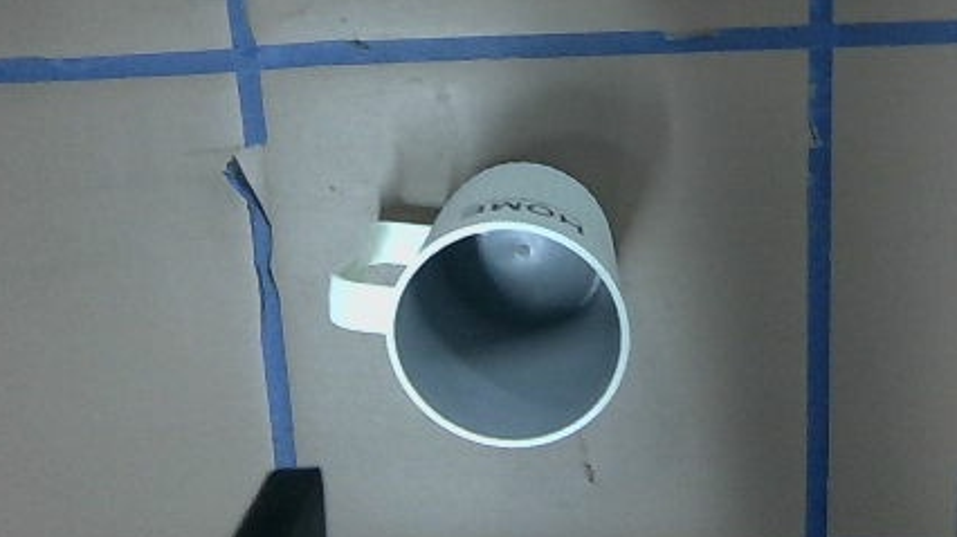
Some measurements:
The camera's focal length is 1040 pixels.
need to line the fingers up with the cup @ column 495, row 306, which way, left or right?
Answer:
left
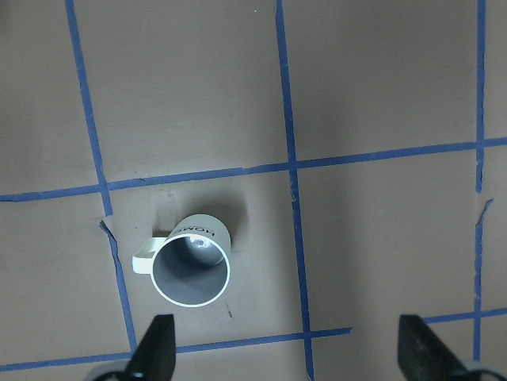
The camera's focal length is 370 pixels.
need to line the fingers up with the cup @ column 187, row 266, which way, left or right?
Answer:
left
